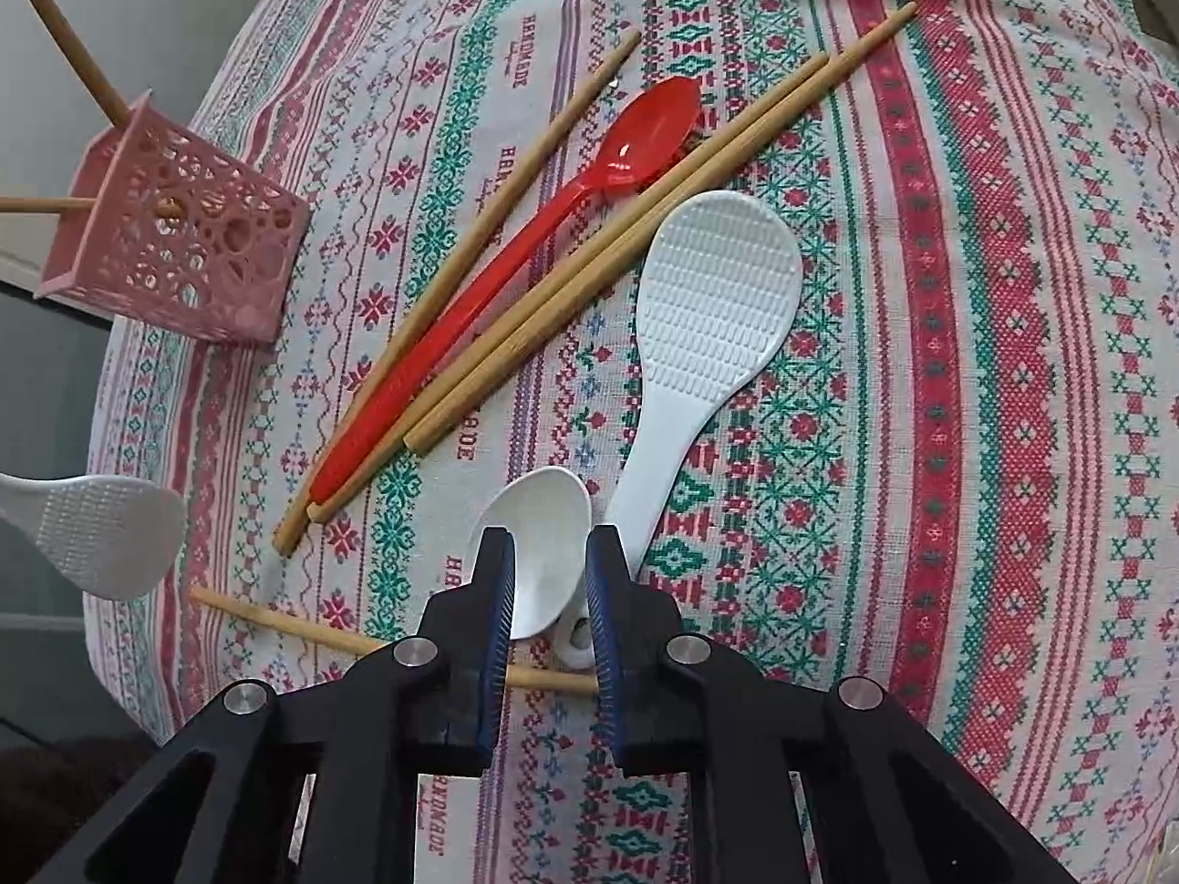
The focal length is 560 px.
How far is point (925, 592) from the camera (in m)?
0.11
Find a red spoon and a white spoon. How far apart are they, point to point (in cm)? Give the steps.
Red spoon: at (550, 217), depth ~ 16.5 cm
White spoon: at (541, 536), depth ~ 15.5 cm
Gap across the image ~ 9.4 cm
Depth gap = 16.5 - 15.5 = 1.0 cm
Total distance = sqrt(gap across the image**2 + depth gap**2) = sqrt(9.4**2 + 1.0**2) = 9.5 cm
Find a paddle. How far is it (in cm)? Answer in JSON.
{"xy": [94, 536], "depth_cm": 13.0}
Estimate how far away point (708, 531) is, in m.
0.14
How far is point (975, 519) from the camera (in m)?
0.11
